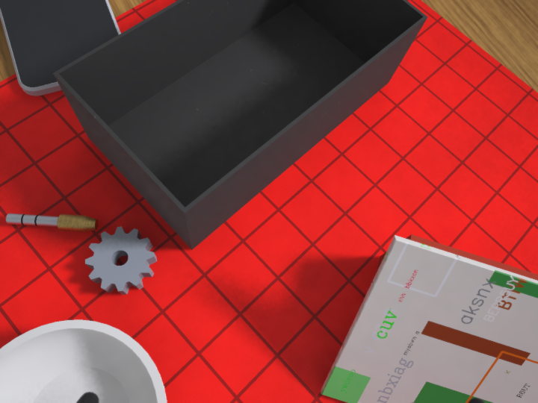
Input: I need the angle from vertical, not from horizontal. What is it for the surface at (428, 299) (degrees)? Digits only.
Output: 43
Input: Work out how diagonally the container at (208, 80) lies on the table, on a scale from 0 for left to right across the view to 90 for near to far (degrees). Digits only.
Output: 44
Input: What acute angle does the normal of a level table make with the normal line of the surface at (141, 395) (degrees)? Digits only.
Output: 43
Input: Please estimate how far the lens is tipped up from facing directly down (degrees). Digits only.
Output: 23
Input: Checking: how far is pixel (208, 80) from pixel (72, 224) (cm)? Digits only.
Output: 13.4
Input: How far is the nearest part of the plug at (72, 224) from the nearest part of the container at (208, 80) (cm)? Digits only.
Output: 2.9
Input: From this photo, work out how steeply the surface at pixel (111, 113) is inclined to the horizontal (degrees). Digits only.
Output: 90
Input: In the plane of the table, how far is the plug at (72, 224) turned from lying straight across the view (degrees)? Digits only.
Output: 2
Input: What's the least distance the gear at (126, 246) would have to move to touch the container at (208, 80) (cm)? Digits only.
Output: 1.5
